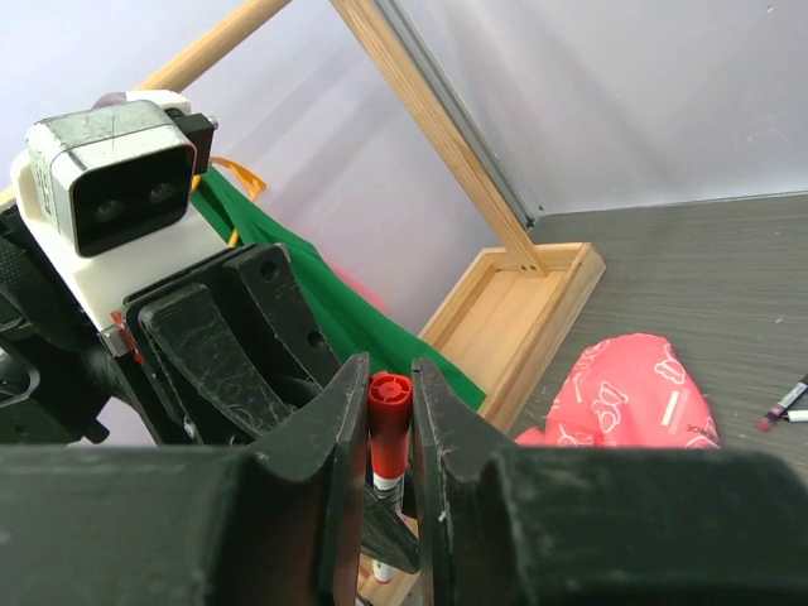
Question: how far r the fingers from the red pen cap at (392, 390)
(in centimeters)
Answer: 2.5 cm, roughly.

